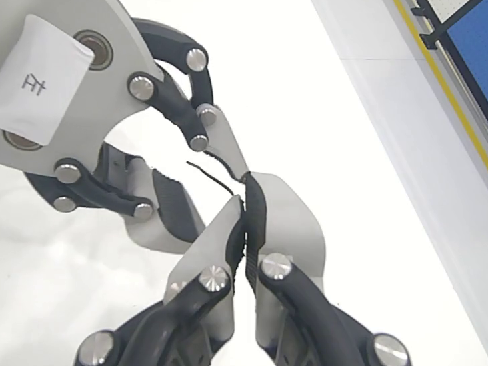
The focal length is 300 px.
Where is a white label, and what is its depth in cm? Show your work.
Location: (31, 94)
Edge pixels: (12, 132), (62, 32)
Size in pixels = √((62 - 12)² + (132 - 32)²) = 112 px
Real size ≈ 3.7 cm
Distance = focal length · real size / size in pixels = 300 · 3.7 / 112 = 9.9 cm
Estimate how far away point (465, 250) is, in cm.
154.9
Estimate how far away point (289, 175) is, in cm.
40.6
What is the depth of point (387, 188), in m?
0.481
